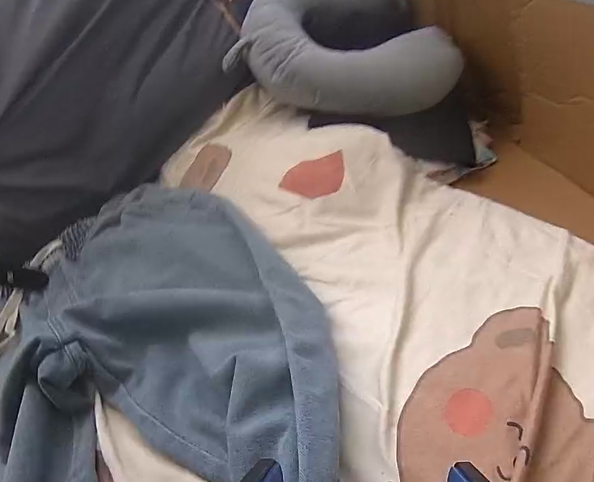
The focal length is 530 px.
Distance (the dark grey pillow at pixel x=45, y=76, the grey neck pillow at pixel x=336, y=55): 0.40 meters
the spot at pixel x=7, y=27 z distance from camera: 0.65 meters
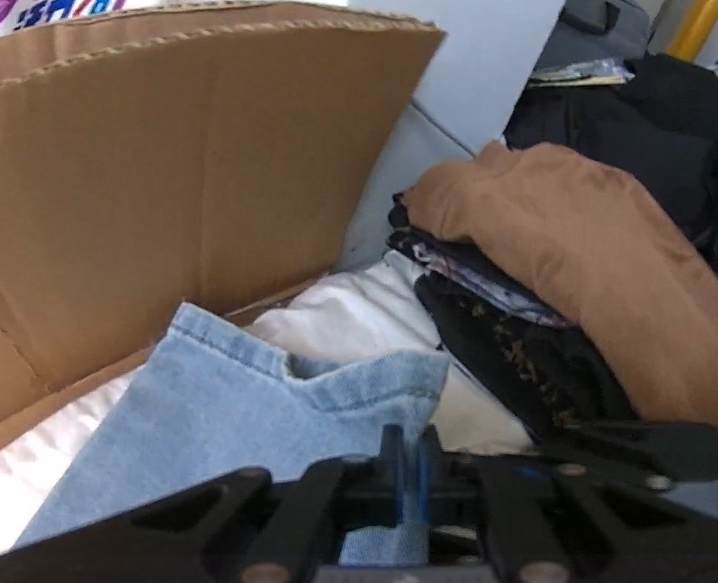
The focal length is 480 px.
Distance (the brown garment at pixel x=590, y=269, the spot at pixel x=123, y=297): 0.26 meters
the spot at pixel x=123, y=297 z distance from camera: 0.24 meters
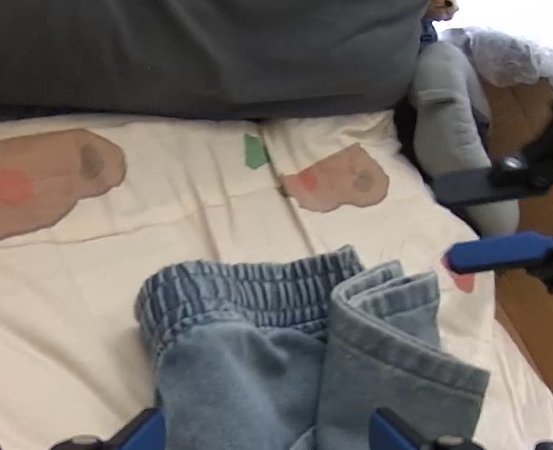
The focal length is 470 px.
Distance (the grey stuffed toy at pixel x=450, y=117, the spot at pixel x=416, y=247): 0.19 meters
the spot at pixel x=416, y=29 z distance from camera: 0.56 meters
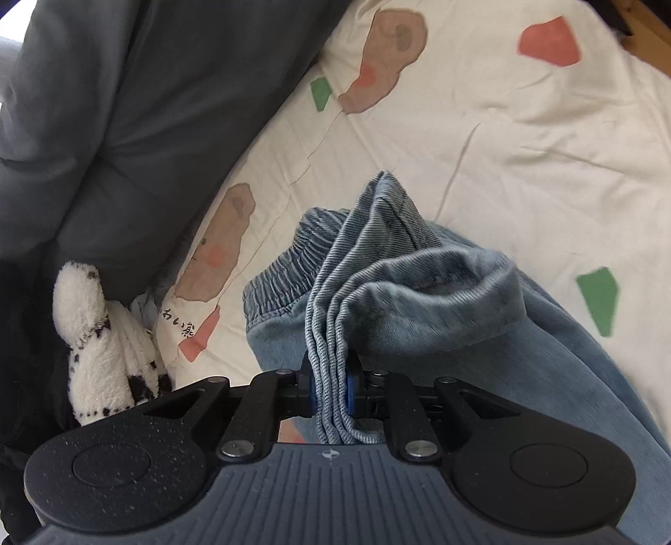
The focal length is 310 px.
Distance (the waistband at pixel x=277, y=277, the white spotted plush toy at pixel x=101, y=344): 0.33 meters
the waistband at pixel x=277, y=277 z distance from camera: 0.25 meters
